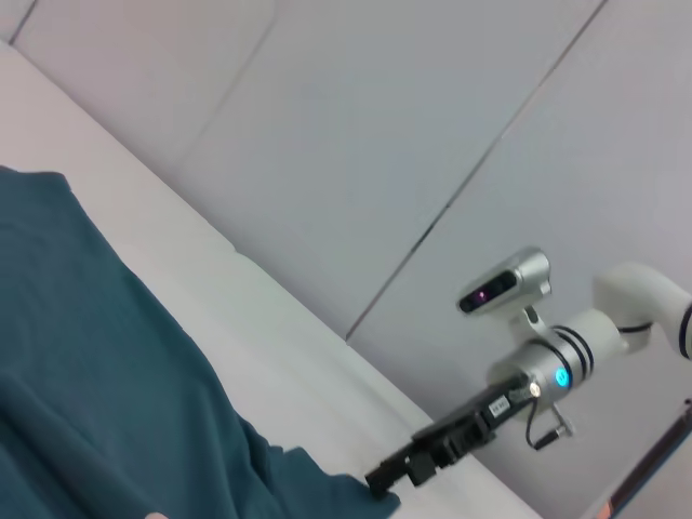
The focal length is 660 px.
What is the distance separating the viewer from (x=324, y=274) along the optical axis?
3.170 ft

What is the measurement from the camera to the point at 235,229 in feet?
3.314

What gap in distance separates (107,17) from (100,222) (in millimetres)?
505

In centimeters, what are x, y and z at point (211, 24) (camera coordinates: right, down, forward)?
(-19.4, -36.5, 101.0)

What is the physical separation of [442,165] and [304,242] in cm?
23.0

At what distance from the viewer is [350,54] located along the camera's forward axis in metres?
0.945

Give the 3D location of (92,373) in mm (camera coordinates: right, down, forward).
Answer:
(-166, 74, 447)

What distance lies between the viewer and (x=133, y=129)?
1.059 m

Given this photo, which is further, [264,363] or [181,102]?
[181,102]

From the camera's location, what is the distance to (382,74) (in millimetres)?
932

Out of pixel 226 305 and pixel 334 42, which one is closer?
pixel 226 305

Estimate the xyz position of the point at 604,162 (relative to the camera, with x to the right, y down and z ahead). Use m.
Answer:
(0.337, -0.128, 0.842)

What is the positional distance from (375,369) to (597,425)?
29.8 centimetres

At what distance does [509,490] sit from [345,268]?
1.207ft

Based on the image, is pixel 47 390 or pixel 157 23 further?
pixel 157 23

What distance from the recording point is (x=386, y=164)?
0.934m

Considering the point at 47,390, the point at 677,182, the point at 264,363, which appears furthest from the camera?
the point at 677,182

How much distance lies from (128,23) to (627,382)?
903 millimetres

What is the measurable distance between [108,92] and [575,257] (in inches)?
29.82

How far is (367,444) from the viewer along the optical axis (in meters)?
0.663

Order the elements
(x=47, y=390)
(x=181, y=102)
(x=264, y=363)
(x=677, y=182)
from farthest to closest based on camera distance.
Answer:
(x=181, y=102)
(x=677, y=182)
(x=264, y=363)
(x=47, y=390)

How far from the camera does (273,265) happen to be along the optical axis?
0.990m

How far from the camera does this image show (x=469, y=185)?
2.945 feet
